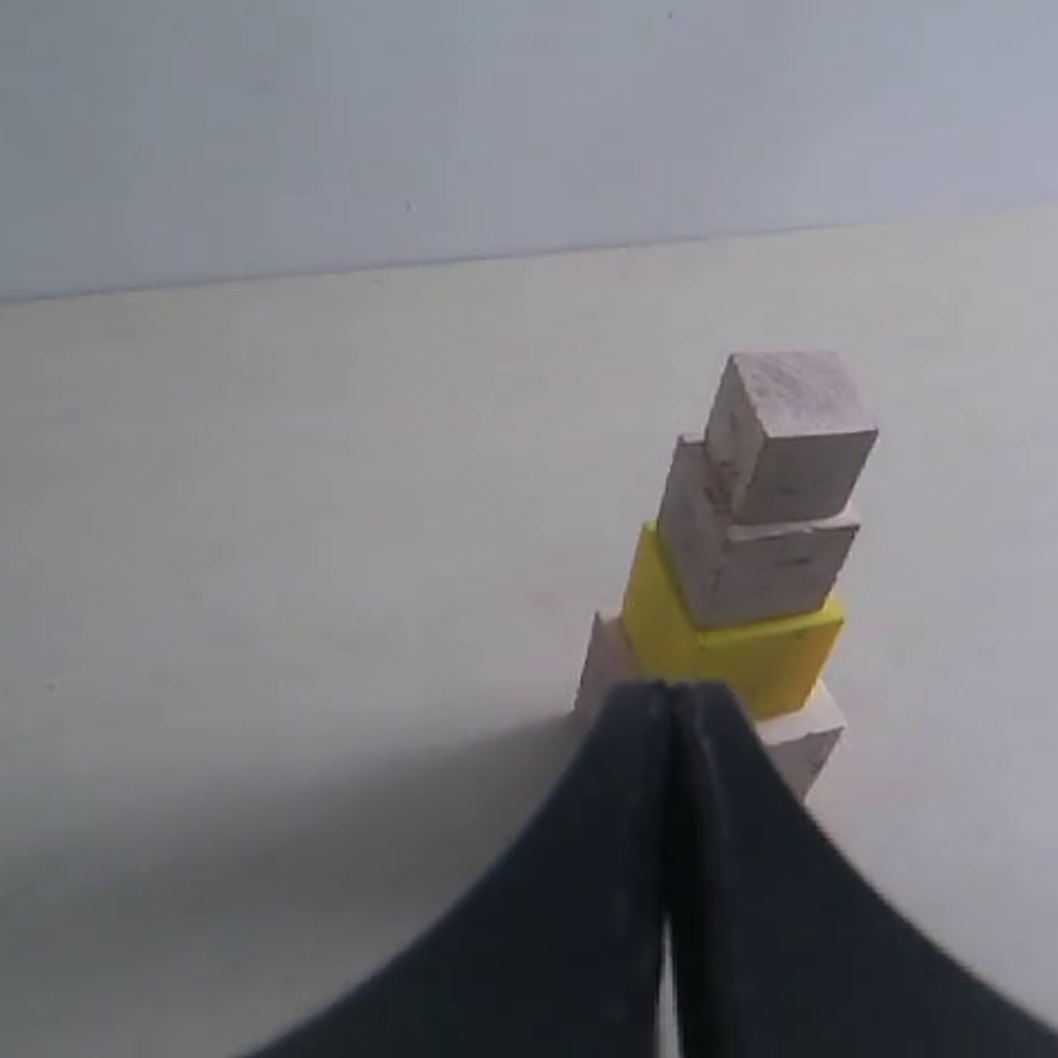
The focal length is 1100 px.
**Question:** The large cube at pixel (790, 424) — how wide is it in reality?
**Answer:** 2.1 in

